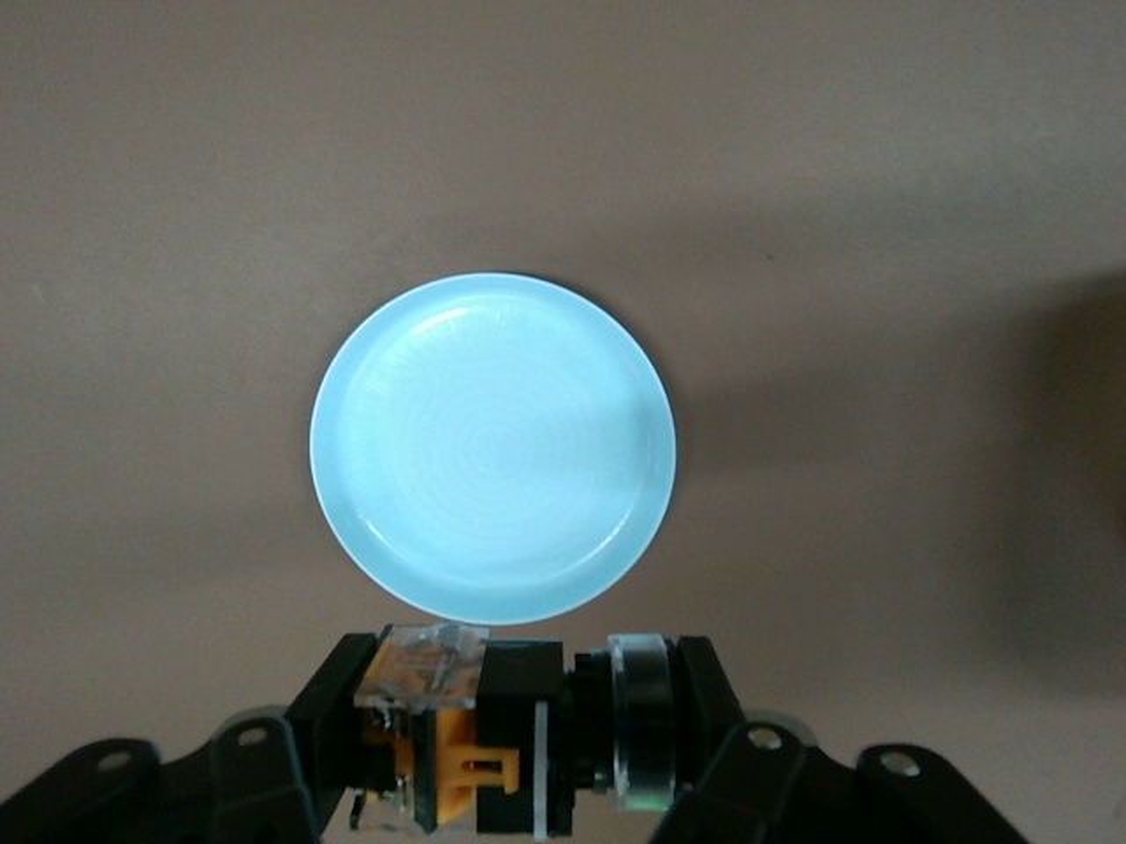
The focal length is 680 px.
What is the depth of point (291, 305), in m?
0.343
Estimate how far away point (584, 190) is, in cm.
33.3
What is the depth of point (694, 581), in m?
0.386
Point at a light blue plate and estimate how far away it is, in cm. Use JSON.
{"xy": [495, 440], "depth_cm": 35.8}
